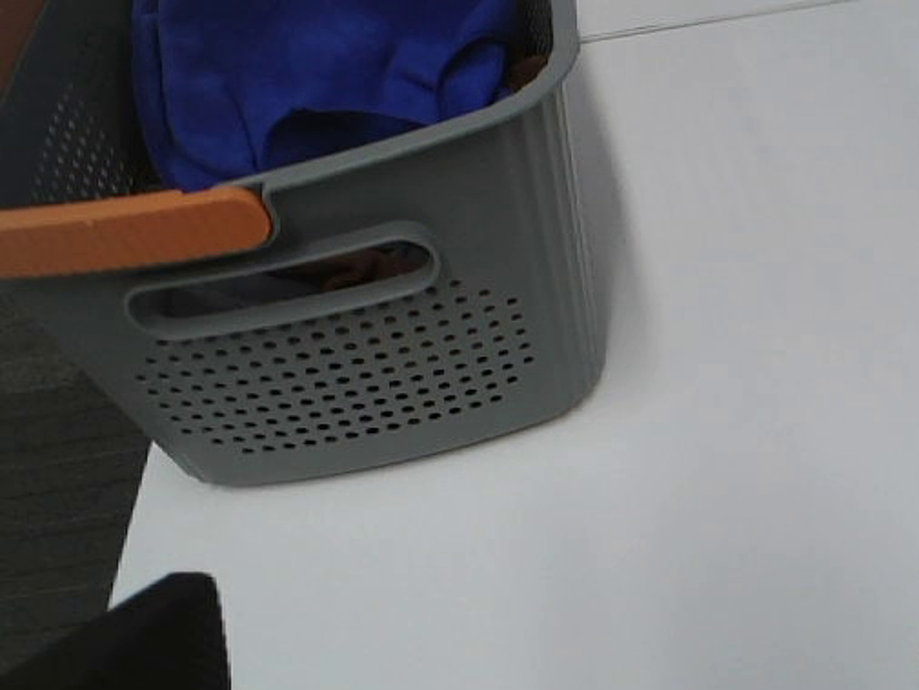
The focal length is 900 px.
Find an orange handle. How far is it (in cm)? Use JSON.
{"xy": [128, 233], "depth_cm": 31.3}
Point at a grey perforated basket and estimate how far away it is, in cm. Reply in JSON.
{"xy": [364, 363], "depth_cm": 39.6}
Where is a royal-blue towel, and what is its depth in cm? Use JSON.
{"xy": [312, 73], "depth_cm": 56.2}
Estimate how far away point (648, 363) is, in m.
0.488
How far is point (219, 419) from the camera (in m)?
0.416
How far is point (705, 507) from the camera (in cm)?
42.8
